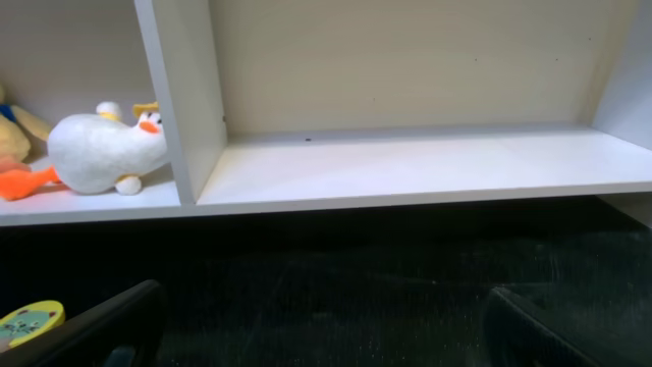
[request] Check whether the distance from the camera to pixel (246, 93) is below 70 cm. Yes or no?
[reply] yes
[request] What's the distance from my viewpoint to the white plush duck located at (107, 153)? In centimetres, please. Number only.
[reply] 30.2
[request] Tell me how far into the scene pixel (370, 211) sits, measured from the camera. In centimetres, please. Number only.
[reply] 46.2
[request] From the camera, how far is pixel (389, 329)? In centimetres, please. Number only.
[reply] 28.8
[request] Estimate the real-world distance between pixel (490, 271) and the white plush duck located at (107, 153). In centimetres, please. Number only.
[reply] 39.4
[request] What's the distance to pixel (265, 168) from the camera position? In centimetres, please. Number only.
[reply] 37.4
